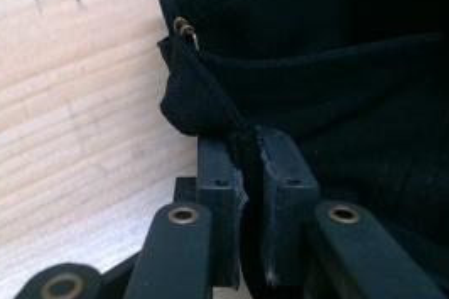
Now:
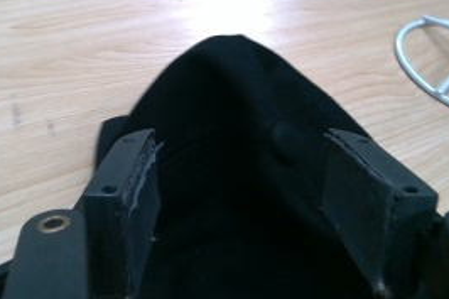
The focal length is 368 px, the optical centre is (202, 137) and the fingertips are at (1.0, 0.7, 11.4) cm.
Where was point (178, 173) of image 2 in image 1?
[262, 6]
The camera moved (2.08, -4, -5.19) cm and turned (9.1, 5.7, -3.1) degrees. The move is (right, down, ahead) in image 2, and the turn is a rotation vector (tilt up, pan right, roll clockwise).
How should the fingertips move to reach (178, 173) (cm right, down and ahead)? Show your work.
In image 1: (262, 6)
Lens distortion: small
With the camera's turn undone = (262, 6) rotated by (-9.1, -5.7, 3.1) degrees = (228, 72)
Shift in y = 72 - 173 = -101 px
Pixels from centre = 72 - 137 = -65 px
Depth = (focal length * move down - pixels from centre * move ahead) / shift = (368 * (-4) - (-65) * (-5.19)) / (-101) = (-1472 - 337.35) / (-101) = -1809.35 / (-101) = 17.9 cm
Right of the camera = (x - centre x) * depth / focal length = (178 - 202) * 17.9 / 368 = -1.2 cm
Down from the camera = (y - centre y) * depth / focal length = (173 - 137) * 17.9 / 368 = 1.8 cm
From the fingertips = (right, down, depth) - fingertips = (-1.2, 1.8, 17.9) - (1.0, 0.7, 11.4) = (-2.2, 1.1, 6.5) cm
Is that point where the fingertips would close? no
